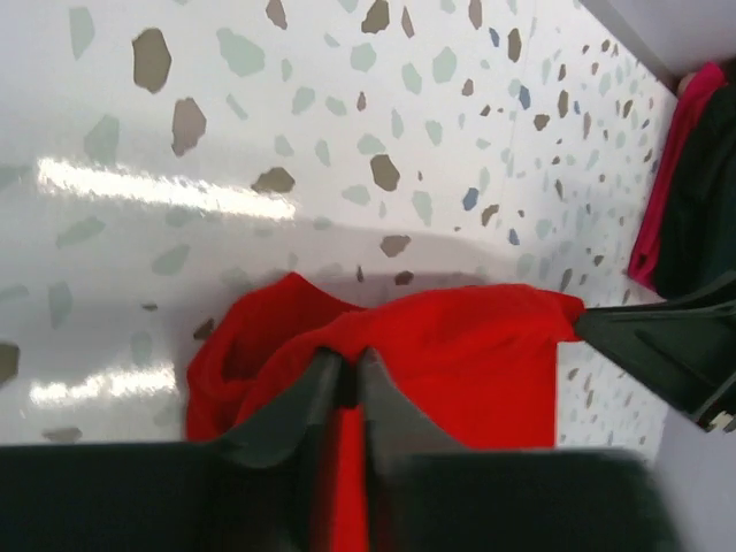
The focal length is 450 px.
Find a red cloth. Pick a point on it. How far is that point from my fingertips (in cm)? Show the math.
Where the fingertips would meet: pixel (350, 354), depth: about 14.8 cm
Red cloth: pixel (708, 79), depth: about 43.9 cm
Forward = object depth - fingertip depth = 43.9 - 14.8 = 29.1 cm
Right of the fingertips: about 33.9 cm
Down from the fingertips: about -22.2 cm
Distance = sqrt(forward^2 + right^2 + down^2) = sqrt(29.1^2 + 33.9^2 + (-22.2)^2) = 49.9 cm
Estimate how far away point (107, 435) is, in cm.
16.3
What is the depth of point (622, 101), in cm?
38.1
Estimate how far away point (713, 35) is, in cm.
39.4
